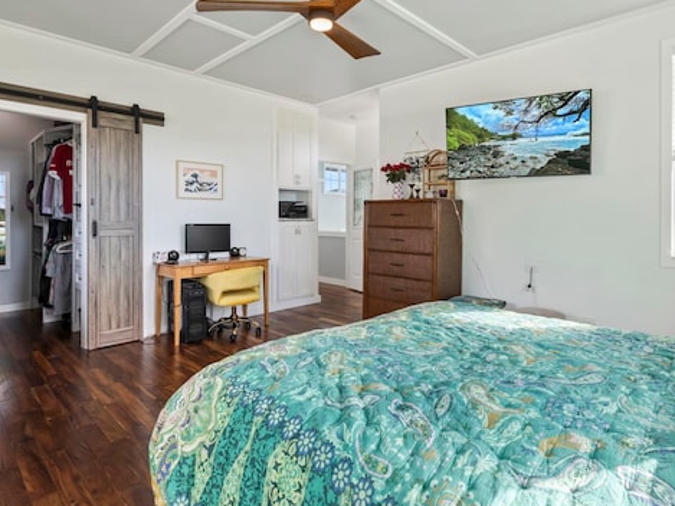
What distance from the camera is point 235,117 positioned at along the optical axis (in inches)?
187

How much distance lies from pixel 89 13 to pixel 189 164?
1.65m

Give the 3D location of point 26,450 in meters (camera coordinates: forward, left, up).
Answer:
(2.20, 1.60, -1.01)

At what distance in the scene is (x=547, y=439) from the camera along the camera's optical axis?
99cm

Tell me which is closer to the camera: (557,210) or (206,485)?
(206,485)

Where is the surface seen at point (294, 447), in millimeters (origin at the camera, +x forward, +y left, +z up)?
(1135, 114, -520)

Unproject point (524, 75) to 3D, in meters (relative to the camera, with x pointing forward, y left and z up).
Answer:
(3.44, -1.61, 1.53)

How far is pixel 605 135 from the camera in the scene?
3037 millimetres

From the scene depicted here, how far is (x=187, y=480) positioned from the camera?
145 centimetres

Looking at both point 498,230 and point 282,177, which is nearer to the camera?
point 498,230

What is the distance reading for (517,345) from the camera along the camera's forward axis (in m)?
1.71

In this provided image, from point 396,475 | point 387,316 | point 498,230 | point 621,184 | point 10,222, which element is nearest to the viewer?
point 396,475

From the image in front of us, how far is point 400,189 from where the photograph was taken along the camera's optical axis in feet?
14.1

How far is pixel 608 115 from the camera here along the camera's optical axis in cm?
302

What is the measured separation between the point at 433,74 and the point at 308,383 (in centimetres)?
367

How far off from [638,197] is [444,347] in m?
2.26

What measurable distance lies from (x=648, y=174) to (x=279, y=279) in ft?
13.0

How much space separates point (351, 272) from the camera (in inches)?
275

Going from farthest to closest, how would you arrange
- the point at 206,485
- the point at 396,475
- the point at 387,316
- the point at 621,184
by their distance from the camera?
1. the point at 621,184
2. the point at 387,316
3. the point at 206,485
4. the point at 396,475

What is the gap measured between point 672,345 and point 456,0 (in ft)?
7.85

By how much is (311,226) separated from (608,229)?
3533mm

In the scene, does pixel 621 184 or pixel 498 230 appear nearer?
pixel 621 184

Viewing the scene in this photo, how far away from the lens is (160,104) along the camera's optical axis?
4140 mm
